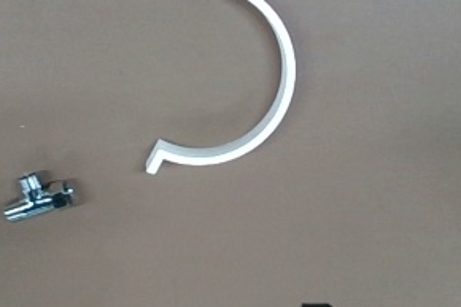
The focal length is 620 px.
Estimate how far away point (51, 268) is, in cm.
56.7
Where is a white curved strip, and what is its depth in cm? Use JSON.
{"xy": [193, 156], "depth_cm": 53.5}
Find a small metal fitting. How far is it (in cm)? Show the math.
Pixel: (40, 199)
Opposite edges: (12, 200), (71, 183)
Span in pixels = √((71 - 12)² + (200 - 183)²) = 61 px
Actual span ≈ 5.7 cm
Distance from the camera = focal length · actual span / span in pixels = 620 · 5.7 / 61 = 57.9 cm
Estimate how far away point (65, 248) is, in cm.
56.4
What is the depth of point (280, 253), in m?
0.566
